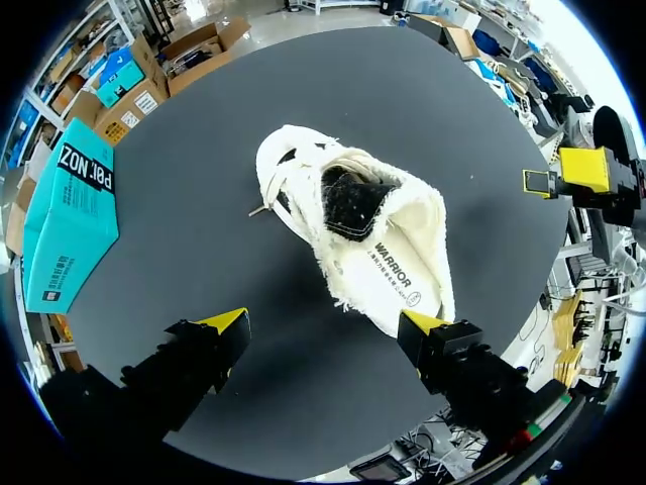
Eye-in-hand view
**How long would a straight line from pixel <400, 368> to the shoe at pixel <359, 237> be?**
~18.3 cm

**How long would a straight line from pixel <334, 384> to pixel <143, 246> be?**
~30.1 cm

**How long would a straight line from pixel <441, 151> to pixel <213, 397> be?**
~44.8 cm

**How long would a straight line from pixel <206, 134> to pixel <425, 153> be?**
~31.0 cm

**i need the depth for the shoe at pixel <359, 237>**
~11.4 cm

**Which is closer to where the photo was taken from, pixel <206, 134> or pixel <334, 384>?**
pixel <334, 384>

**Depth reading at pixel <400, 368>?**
~19.9 cm

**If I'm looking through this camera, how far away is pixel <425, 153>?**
~25.0 cm

